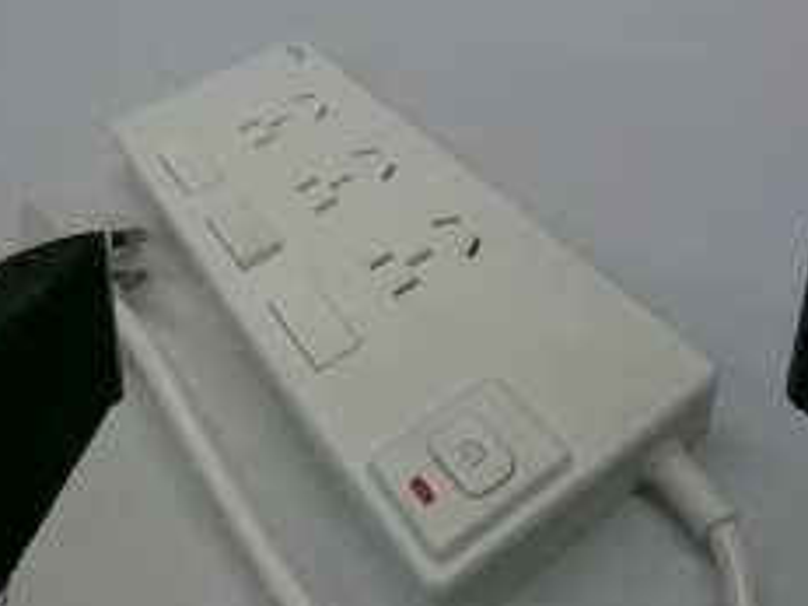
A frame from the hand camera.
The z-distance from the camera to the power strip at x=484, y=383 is 0.182 metres.
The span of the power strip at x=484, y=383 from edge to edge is 0.085 metres.
